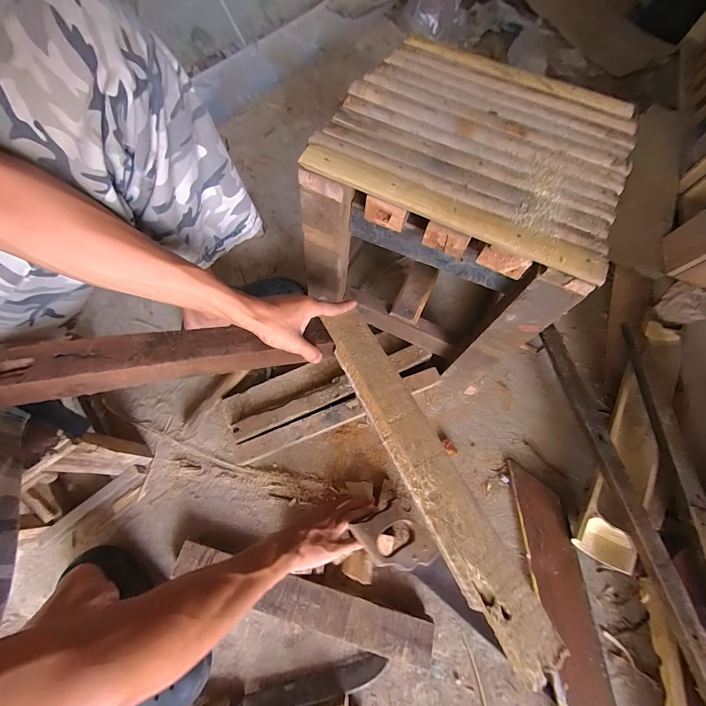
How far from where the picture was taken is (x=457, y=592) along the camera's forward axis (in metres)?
0.522

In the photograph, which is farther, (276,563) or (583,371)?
(583,371)

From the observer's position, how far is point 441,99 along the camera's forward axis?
45.3 cm

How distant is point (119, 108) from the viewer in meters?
0.292

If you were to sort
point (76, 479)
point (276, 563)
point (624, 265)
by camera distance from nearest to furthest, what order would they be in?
point (276, 563), point (76, 479), point (624, 265)

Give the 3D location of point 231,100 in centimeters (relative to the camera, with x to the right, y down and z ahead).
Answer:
(-37.6, -78.3, 97.8)

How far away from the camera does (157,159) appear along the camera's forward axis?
0.339 meters

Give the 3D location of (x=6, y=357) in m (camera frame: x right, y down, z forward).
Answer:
(-0.355, 0.005, 0.323)

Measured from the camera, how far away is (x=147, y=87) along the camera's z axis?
0.953 feet

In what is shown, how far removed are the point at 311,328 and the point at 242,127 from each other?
84.6 centimetres

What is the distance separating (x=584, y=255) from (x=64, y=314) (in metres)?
0.632

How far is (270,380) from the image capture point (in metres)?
0.643

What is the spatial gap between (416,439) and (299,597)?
0.349 m

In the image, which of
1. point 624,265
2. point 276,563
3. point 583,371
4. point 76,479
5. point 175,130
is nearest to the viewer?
point 175,130

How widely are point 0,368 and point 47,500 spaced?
1.156 feet

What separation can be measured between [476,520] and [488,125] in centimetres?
51.5

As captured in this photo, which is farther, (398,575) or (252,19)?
(252,19)

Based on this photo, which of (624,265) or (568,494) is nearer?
(568,494)

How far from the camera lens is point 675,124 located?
105.9 cm

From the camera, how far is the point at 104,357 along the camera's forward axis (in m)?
0.350

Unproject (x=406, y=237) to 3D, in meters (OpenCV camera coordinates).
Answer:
(0.073, -0.159, 0.434)

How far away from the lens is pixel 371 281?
0.814 metres

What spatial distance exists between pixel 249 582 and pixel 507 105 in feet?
2.354
